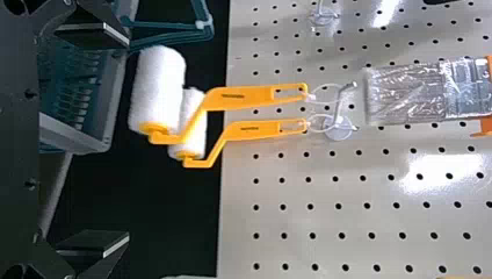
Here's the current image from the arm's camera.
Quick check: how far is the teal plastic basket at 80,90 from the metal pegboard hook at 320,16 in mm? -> 327
